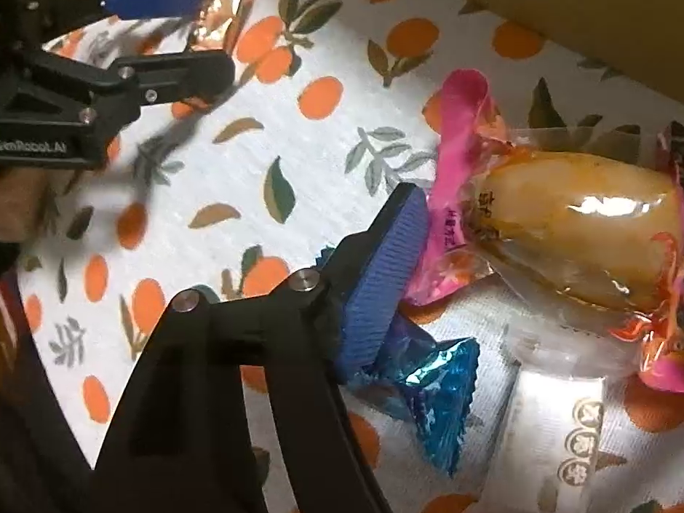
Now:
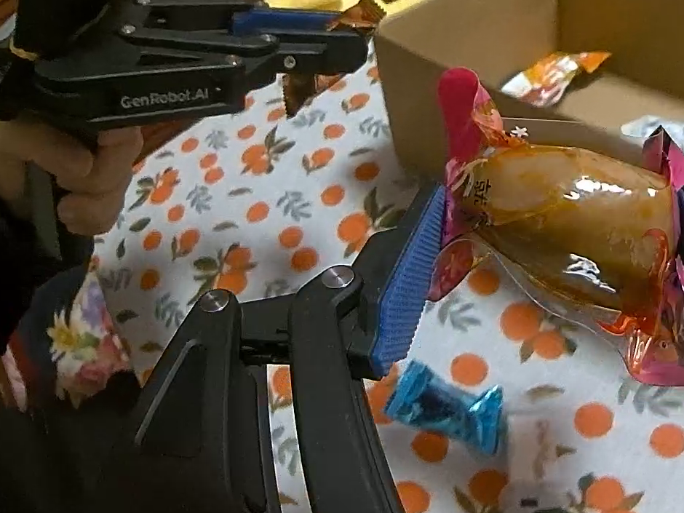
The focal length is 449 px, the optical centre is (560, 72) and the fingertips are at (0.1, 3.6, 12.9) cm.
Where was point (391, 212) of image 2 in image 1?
[317, 8]
